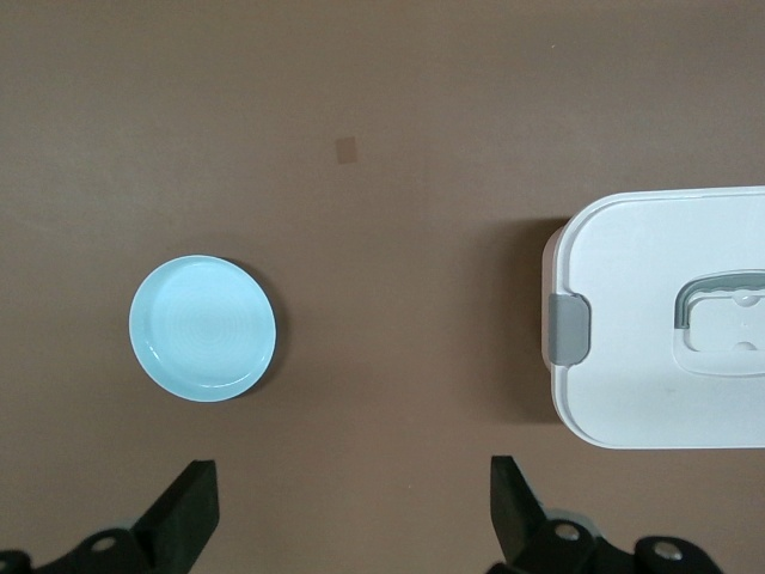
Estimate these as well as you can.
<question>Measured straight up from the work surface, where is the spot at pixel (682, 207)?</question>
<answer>Its height is 15.6 cm.</answer>
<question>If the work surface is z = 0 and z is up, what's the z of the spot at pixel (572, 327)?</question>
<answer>It's 15.4 cm up.</answer>
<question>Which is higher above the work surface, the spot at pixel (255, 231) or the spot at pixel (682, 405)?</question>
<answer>It's the spot at pixel (682, 405).</answer>
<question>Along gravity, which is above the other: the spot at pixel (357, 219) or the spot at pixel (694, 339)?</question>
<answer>The spot at pixel (694, 339) is higher.</answer>
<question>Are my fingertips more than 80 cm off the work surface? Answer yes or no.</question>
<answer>No</answer>
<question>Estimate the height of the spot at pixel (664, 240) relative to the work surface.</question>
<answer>Its height is 15.4 cm.</answer>
